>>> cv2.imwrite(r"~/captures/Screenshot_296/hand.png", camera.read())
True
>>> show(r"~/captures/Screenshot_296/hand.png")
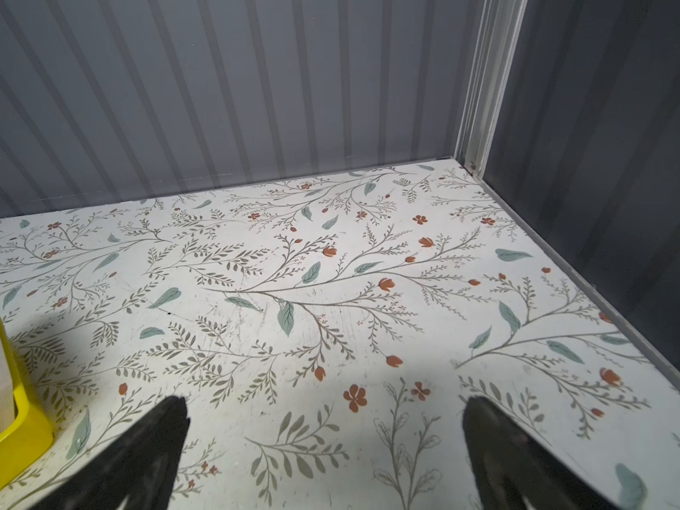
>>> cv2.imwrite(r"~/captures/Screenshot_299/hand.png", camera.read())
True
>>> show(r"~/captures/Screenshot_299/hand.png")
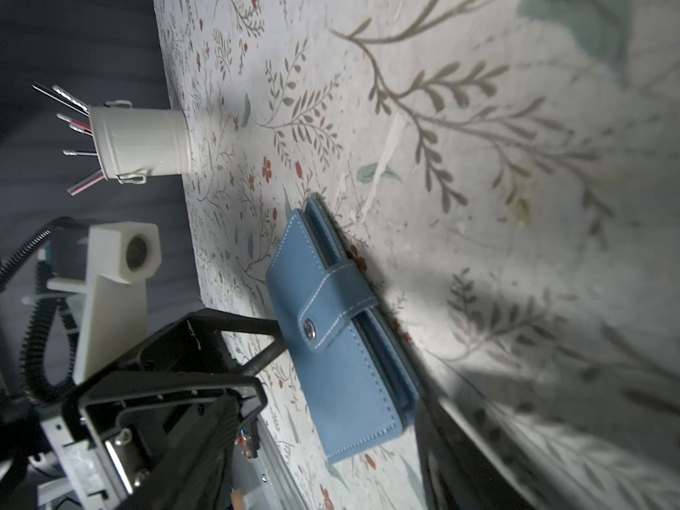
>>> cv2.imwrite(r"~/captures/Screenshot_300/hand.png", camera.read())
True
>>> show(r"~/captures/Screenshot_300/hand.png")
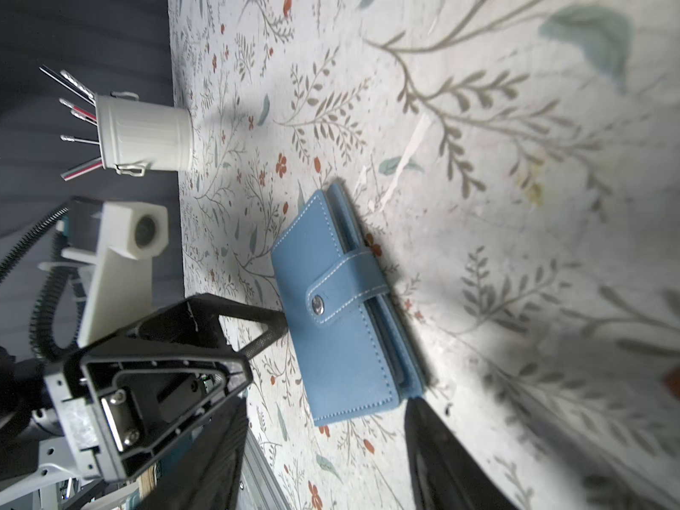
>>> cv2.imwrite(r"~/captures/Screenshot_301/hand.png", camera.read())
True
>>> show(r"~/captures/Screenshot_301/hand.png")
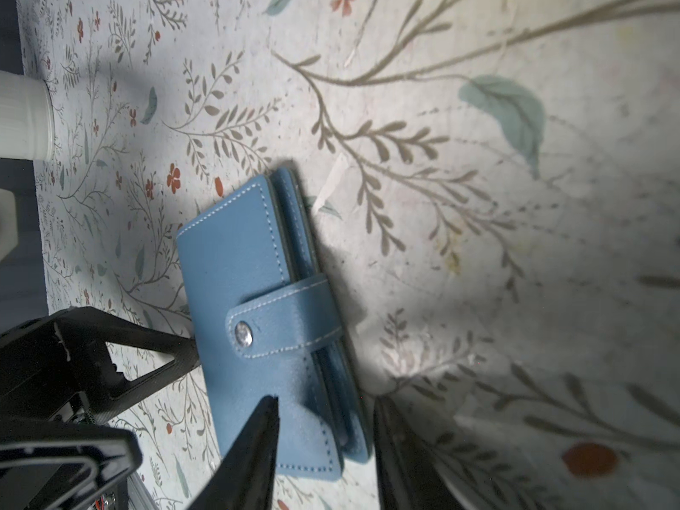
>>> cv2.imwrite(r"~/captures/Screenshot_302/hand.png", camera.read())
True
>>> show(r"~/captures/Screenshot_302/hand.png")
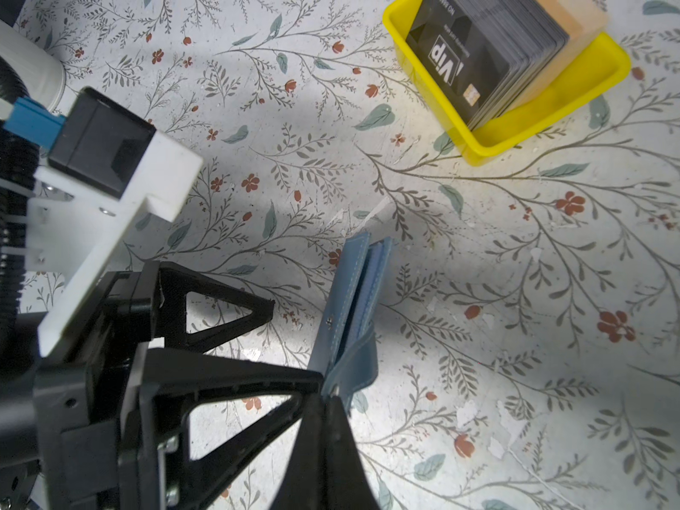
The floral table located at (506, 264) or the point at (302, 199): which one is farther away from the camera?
point at (302, 199)
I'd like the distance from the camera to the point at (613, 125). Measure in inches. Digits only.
7.8
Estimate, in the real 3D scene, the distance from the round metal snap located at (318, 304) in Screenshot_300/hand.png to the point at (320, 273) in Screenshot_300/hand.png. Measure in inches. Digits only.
0.6
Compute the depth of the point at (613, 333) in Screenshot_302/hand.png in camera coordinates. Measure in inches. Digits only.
7.1
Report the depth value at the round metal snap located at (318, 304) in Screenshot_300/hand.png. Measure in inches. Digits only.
5.8
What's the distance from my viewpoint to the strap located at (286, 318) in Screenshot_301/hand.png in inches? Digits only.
3.7
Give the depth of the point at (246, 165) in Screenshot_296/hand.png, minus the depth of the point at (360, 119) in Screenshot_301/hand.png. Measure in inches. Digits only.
14.7
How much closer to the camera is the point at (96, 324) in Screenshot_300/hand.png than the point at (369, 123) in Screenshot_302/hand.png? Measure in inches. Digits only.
3.1
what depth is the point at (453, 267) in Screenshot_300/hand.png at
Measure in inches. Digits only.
4.2
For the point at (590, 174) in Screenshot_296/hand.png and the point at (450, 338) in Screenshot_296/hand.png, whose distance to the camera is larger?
point at (590, 174) in Screenshot_296/hand.png
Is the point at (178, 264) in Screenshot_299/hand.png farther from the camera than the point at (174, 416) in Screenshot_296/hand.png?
Yes
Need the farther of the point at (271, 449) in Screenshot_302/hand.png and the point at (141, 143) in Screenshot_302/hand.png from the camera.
point at (271, 449) in Screenshot_302/hand.png
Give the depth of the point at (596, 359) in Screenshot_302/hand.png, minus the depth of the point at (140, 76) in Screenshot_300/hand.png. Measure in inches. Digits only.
-13.7
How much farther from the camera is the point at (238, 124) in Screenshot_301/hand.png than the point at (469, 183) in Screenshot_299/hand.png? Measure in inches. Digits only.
1.8
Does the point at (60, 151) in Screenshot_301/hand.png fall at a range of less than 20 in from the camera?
Yes
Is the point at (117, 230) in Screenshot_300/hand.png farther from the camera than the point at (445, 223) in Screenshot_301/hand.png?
Yes
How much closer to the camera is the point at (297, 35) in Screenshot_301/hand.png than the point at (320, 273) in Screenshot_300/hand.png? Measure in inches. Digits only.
1.8
